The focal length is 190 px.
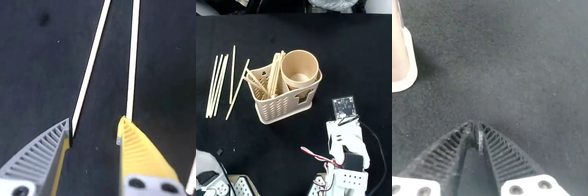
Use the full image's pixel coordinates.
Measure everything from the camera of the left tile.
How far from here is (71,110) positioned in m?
0.189

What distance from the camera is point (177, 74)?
17.8cm

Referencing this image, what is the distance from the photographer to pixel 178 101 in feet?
0.590

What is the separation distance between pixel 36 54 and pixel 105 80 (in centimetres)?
7.8

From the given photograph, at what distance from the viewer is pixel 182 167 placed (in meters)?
0.179

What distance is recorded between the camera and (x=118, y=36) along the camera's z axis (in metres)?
0.180

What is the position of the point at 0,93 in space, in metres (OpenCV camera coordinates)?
(-0.108, -0.005, 0.198)

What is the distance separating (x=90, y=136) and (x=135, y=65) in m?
0.082

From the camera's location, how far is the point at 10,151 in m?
0.200

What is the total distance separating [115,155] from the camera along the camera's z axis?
18.3 centimetres

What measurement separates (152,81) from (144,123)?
0.040 meters

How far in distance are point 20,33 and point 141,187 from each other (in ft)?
0.601

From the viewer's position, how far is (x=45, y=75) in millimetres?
190

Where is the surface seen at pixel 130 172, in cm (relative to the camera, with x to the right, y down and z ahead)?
(1.4, 3.3, 8.5)

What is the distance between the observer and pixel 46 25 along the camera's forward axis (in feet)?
0.611

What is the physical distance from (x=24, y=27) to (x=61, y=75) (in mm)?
65

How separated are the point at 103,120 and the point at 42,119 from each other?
0.066 metres

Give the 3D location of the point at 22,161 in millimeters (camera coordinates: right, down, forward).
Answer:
(-37, 31, 88)
